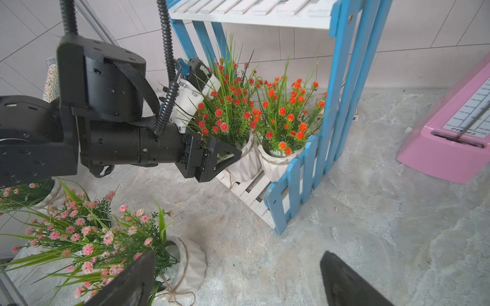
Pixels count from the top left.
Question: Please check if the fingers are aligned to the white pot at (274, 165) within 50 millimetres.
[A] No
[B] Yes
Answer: [A] No

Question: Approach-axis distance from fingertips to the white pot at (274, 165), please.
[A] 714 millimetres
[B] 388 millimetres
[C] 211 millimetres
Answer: [C] 211 millimetres

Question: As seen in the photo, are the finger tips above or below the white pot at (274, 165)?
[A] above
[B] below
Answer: [B] below

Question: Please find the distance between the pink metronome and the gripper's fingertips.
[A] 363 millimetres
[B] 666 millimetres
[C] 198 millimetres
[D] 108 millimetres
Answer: [A] 363 millimetres

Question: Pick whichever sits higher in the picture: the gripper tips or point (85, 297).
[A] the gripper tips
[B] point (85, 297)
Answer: [A] the gripper tips

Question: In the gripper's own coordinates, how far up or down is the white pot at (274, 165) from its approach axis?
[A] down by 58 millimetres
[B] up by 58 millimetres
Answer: [A] down by 58 millimetres

